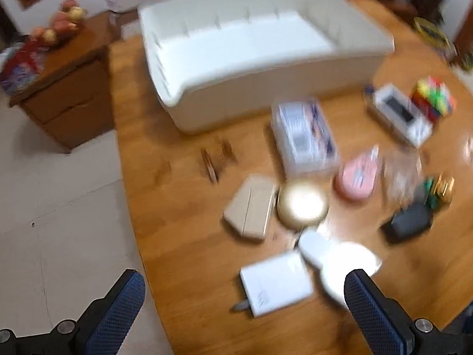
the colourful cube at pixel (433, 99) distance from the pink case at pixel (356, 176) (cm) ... 19
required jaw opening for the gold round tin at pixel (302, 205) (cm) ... 6
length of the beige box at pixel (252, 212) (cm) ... 7
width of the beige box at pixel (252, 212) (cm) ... 5
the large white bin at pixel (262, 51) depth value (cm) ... 38
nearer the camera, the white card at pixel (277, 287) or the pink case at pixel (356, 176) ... white card
